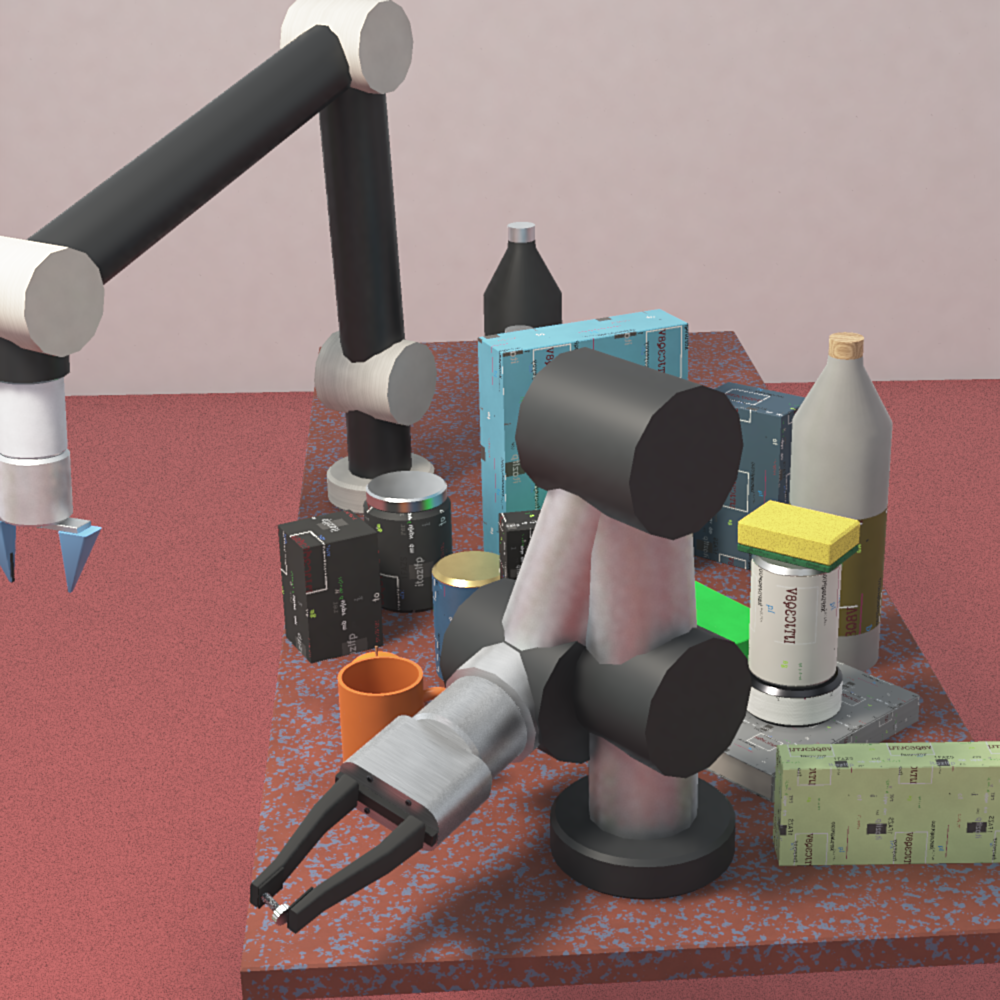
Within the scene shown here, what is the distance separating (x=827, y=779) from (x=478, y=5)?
10.309 feet

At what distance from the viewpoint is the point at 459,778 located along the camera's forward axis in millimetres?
1281

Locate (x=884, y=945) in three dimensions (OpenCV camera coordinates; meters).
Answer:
(0.277, 0.321, 1.320)

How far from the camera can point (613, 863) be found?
135.5cm

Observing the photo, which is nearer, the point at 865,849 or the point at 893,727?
the point at 865,849

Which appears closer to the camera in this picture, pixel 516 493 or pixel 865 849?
pixel 865 849

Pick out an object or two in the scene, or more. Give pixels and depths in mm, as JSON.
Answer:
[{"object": "bolt", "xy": [278, 910], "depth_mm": 1189}, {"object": "jar", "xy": [409, 535], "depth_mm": 1791}]

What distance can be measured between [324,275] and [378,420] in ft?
8.062

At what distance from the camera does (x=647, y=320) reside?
1.803 m

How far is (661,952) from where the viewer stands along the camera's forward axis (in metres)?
1.312

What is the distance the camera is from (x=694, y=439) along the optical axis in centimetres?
124.4

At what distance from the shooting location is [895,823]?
54.58 inches

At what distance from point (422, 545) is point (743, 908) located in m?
0.575

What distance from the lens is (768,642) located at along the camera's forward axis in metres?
1.528

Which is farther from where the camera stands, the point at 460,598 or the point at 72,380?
the point at 72,380

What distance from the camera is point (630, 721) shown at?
1.308m

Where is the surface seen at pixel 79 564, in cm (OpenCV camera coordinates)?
(-38.0, 5.8, 165.8)

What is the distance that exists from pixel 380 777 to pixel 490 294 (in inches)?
34.06
